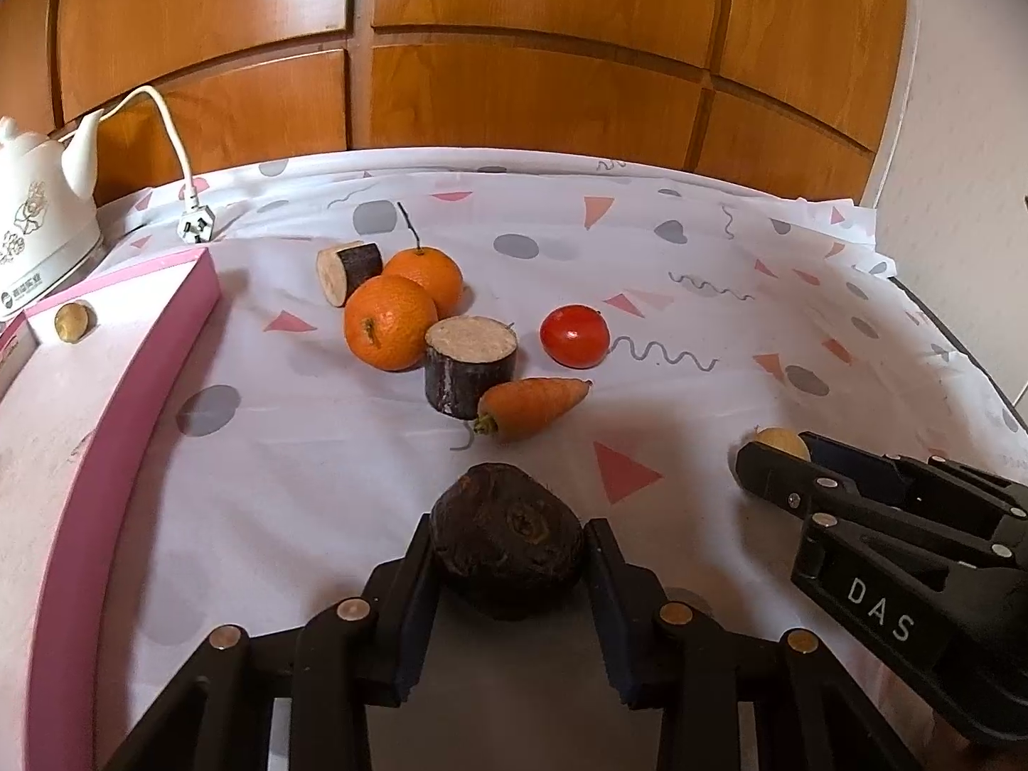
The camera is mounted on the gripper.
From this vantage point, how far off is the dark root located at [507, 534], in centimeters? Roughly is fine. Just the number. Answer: 10
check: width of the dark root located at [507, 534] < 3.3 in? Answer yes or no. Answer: Yes
